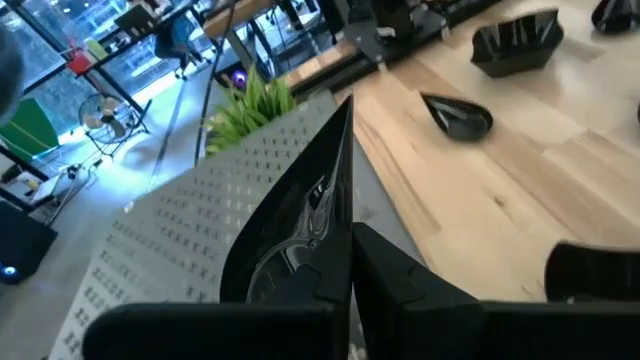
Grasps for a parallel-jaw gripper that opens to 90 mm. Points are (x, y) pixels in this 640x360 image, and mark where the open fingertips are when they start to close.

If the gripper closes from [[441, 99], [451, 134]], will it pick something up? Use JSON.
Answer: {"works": false, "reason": "slips"}

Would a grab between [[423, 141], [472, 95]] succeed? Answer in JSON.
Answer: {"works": true}

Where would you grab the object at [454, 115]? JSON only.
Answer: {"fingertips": [[425, 144], [473, 95]]}

